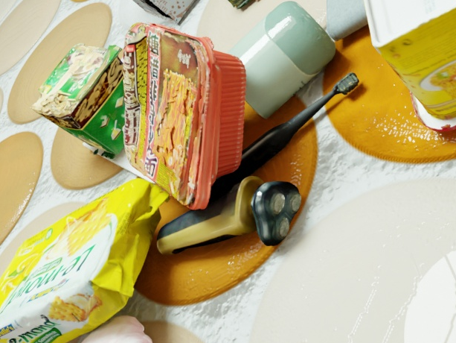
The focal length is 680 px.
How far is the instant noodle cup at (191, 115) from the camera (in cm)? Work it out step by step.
Edges: (185, 33), (186, 206)
True span ≈ 17.6 cm
Span in the image = sqrt((186 - 185)^2 + (206 - 33)^2) = 173 px
Distance from the camera = focal length * true span / span in the image = 680 * 17.6 / 173 = 69.2 cm
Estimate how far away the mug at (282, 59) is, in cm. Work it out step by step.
Edges: (245, 101), (322, 27)
True span ≈ 11.5 cm
Span in the image = sqrt((322 - 245)^2 + (101 - 27)^2) = 107 px
Distance from the camera = focal length * true span / span in the image = 680 * 11.5 / 107 = 73.1 cm
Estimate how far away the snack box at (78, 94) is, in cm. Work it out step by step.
Edges: (111, 46), (111, 157)
True span ≈ 14.5 cm
Span in the image = 157 - 46 = 111 px
Distance from the camera = focal length * true span / span in the image = 680 * 14.5 / 111 = 88.8 cm
